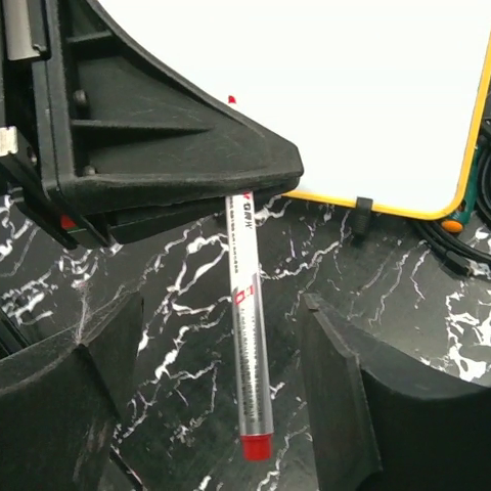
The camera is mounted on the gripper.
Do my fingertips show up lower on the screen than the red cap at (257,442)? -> No.
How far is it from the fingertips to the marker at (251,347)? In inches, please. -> The marker at (251,347) is 0.7 in away.
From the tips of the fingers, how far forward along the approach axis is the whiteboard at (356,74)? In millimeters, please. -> Looks like 231 mm.
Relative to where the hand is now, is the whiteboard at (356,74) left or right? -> Right for the whiteboard at (356,74).
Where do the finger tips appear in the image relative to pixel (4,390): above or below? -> In the image, the finger tips are above pixel (4,390).
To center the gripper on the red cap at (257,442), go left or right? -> right
